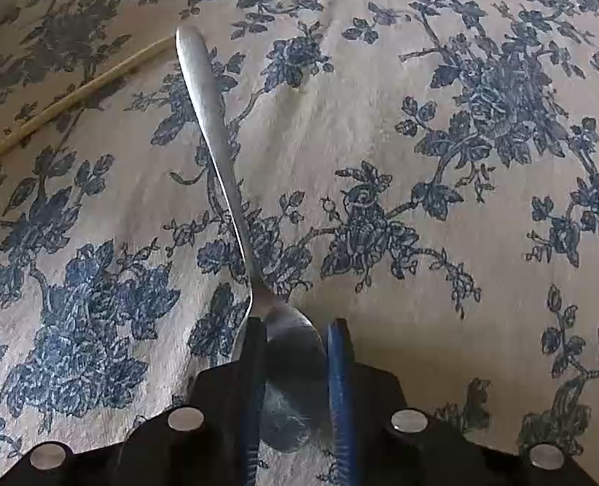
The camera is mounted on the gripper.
Quick one: depth of pixel (114, 129)?
[a] 26 centimeters [b] 17 centimeters
Answer: b
nearer the camera? pixel (218, 452) or pixel (284, 283)
[a] pixel (284, 283) [b] pixel (218, 452)
Answer: b
What's the distance to pixel (539, 95) from the camera position?
[a] 17 centimeters [b] 4 centimeters [c] 9 centimeters
Answer: a
From pixel (114, 129), how far is pixel (132, 348)?
[a] 32 centimeters [b] 17 centimeters [c] 60 centimeters [d] 9 centimeters
Answer: d
